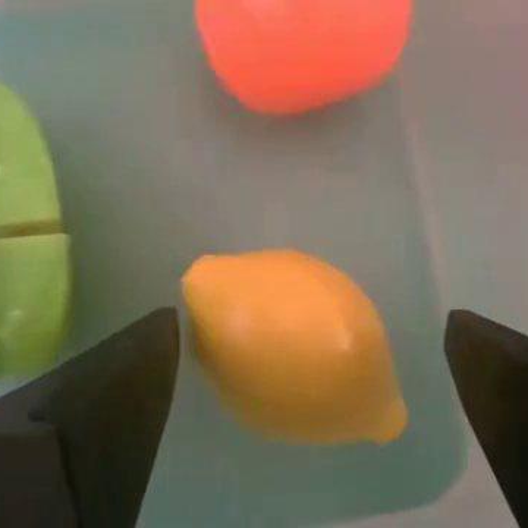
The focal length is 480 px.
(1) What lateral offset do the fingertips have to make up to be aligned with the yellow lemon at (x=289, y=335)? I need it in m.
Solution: Left 0.004 m
